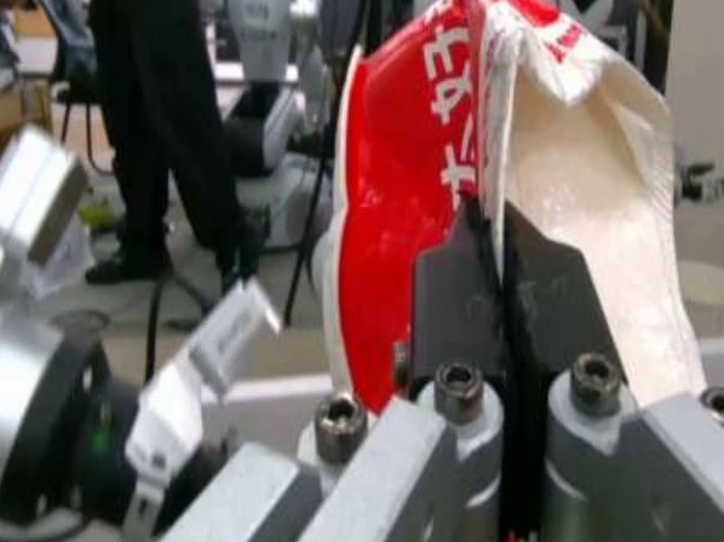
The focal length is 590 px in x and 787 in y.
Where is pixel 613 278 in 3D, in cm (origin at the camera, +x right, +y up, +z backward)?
(6.6, -0.2, -14.8)

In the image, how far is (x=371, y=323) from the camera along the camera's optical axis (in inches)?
6.97

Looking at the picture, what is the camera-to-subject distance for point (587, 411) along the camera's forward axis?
86 millimetres

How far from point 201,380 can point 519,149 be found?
0.713ft

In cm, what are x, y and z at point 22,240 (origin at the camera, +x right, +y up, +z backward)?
(-15.8, 1.1, -29.8)

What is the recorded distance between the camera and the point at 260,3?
2439 millimetres

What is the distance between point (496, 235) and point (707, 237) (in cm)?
182.2

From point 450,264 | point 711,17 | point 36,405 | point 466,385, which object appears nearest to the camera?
point 466,385

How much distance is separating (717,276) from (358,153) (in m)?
1.440

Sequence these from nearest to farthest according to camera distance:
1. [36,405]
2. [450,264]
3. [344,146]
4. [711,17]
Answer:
1. [450,264]
2. [344,146]
3. [36,405]
4. [711,17]

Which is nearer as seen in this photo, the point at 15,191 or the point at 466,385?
the point at 466,385

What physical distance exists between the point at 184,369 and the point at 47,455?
0.207 ft

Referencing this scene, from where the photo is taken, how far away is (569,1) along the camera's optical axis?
0.933 meters

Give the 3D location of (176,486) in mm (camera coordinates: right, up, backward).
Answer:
(-85, -76, -293)

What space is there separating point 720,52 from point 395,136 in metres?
1.787

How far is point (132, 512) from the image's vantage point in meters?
0.291

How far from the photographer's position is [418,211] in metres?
0.179

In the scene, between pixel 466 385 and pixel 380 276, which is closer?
pixel 466 385

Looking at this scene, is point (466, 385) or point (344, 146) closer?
point (466, 385)

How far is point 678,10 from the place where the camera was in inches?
68.96

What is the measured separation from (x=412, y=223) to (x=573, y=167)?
0.163ft

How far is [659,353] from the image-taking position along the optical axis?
141 millimetres

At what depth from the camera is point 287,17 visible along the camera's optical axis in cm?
239.4
